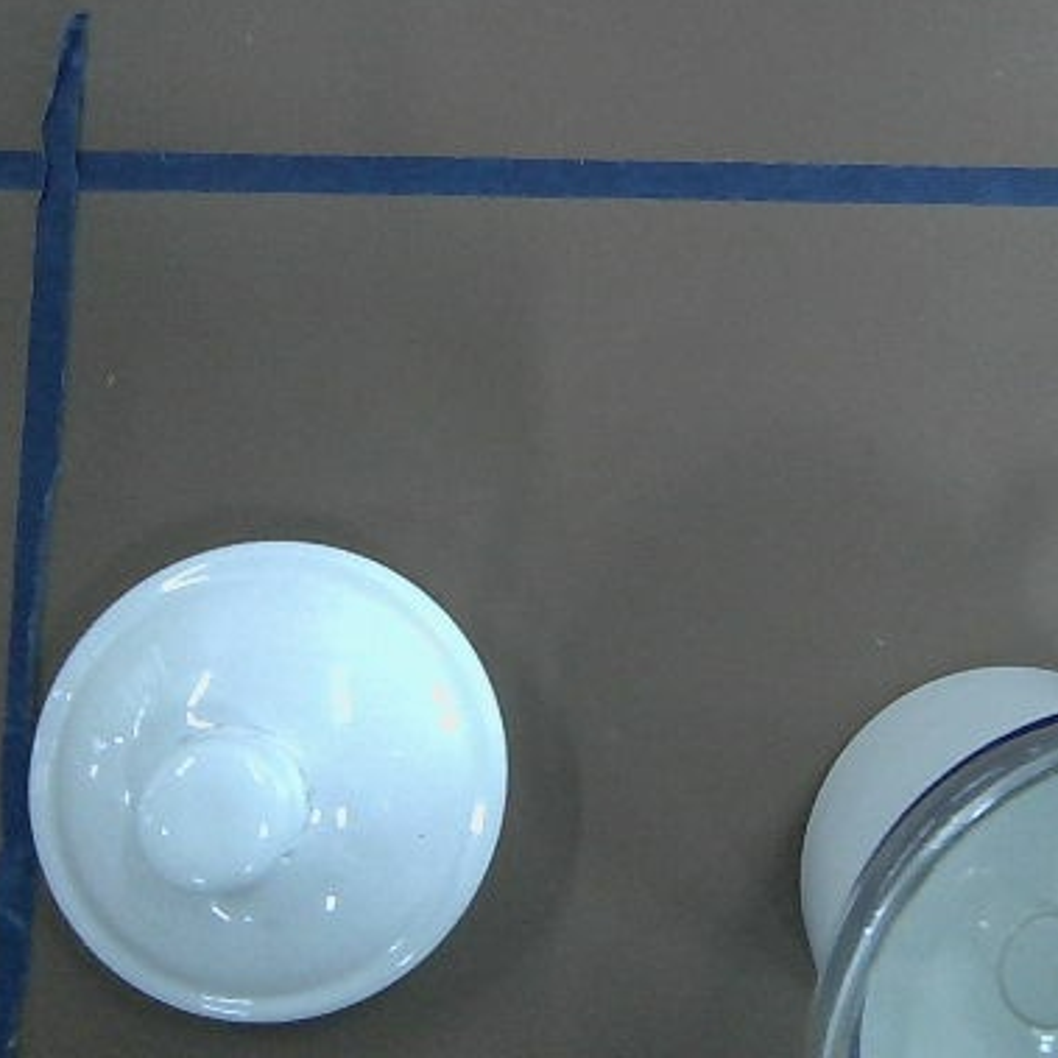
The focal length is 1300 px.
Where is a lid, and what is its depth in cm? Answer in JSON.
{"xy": [269, 763], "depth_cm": 27.4}
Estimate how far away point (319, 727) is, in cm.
28.7
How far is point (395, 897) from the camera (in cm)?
29.1
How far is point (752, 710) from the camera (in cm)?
31.2
